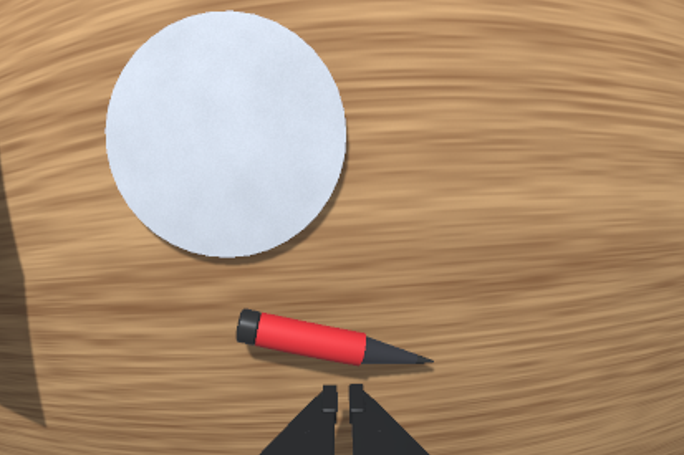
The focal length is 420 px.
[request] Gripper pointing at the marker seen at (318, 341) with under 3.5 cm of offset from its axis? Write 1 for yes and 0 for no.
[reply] 1
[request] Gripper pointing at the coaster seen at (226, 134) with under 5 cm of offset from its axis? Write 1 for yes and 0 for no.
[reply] 0
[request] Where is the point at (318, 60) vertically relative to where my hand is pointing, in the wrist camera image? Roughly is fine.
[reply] 12 cm up
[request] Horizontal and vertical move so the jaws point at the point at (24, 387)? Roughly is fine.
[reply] 20 cm left / 4 cm down
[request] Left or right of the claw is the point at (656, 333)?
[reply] Right
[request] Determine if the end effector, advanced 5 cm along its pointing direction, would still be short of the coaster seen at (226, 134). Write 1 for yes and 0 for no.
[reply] 0
